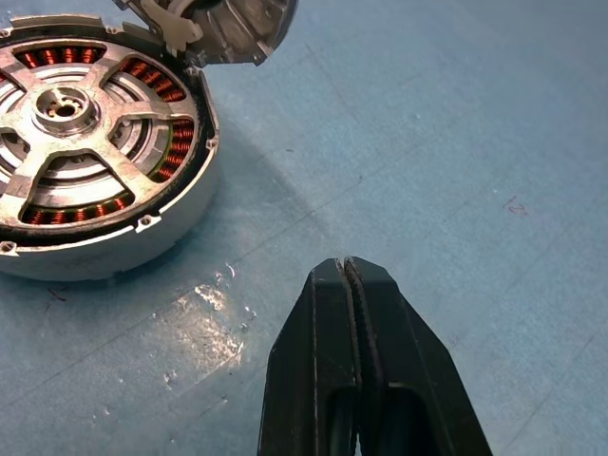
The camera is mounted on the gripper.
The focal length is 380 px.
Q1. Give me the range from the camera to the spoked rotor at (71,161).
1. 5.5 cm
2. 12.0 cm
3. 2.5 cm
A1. 2

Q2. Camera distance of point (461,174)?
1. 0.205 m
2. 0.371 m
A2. 1

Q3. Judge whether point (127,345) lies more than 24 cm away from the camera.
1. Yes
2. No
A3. 2

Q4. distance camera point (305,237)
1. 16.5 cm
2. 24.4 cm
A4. 1

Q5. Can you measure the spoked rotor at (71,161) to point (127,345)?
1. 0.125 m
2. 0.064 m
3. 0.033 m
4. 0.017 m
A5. 2

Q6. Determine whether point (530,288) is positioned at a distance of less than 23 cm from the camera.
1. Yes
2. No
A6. 1

